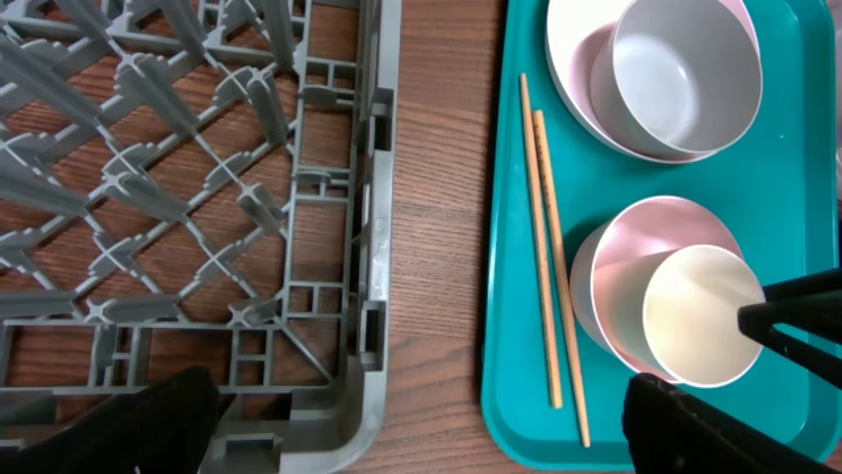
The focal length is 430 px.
up or down in the image to move the gripper away from the small white cup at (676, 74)? Down
Which way, up or down in the image, would the small white cup have to slide to end up at the pink bowl at (665, 223)? Down
Does steering the gripper right carry it toward the teal tray at (765, 183)? Yes or no? Yes
The small white cup right or left of gripper? Right
Which side of the jaws is the pink bowl at (665, 223) on in the picture, left or right? Right
